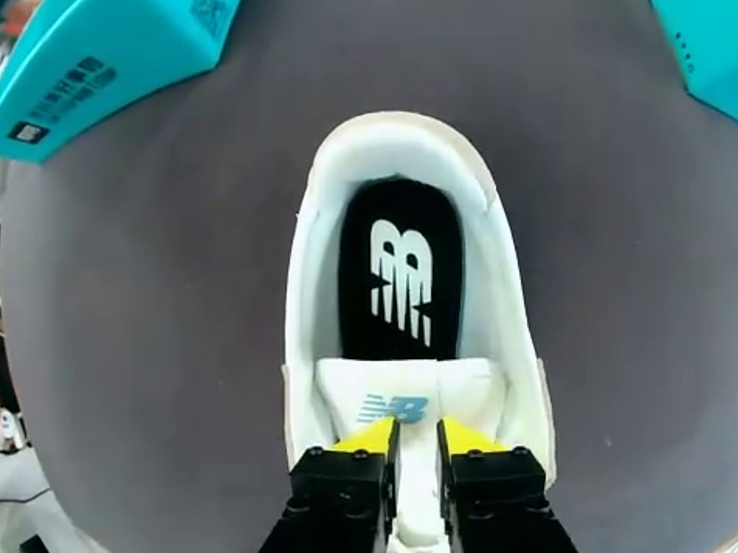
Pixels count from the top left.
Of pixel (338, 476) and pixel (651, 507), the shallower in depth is pixel (338, 476).
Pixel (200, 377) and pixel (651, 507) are 43.4 cm apart.
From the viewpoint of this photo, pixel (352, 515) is 6.3 cm away.
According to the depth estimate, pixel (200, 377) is 21.8 cm from the camera.
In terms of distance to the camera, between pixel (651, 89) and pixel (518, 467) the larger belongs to pixel (651, 89).
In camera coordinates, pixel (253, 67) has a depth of 20.4 cm.
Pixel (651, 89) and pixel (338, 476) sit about 33.1 cm from each other.
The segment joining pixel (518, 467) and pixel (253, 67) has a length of 28.5 cm.
